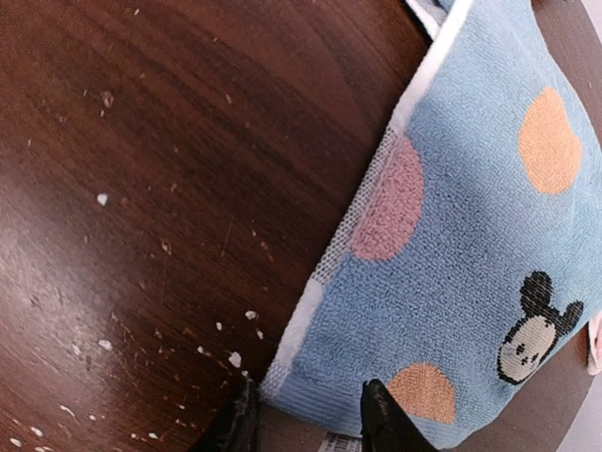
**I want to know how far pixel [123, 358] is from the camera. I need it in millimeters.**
It's about 78 millimetres away.

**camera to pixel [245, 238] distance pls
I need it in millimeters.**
That's 91 millimetres.

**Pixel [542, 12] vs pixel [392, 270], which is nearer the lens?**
Pixel [392, 270] is the nearer one.

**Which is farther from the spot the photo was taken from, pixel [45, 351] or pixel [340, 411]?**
Pixel [340, 411] is the farther one.

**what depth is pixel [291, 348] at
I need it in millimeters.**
It's roughly 97 millimetres from the lens.

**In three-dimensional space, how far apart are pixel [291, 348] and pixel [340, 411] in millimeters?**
~33 millimetres

